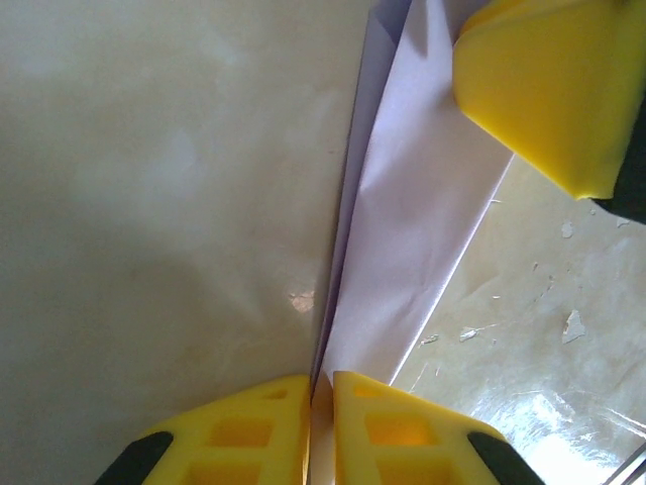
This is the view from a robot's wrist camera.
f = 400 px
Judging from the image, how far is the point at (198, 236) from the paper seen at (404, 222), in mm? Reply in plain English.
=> Somewhere around 50 millimeters.
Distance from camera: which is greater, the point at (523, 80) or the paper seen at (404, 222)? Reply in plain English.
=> That would be the paper seen at (404, 222).
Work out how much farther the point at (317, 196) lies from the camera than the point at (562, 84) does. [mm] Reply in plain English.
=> Close to 20 millimeters.
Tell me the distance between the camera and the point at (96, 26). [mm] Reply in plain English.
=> Close to 59 millimeters.
